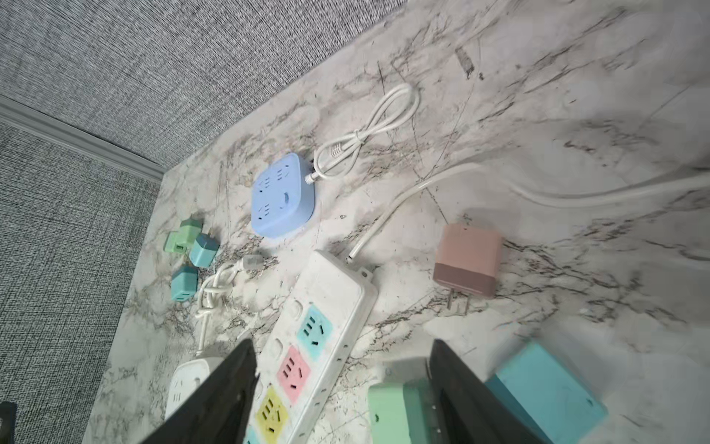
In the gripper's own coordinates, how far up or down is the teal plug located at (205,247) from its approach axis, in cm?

down by 14.5

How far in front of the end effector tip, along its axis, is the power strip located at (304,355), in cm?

8.9

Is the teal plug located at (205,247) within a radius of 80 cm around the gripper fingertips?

Yep

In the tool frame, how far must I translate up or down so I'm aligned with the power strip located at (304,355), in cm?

down by 12.3

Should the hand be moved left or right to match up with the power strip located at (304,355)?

left

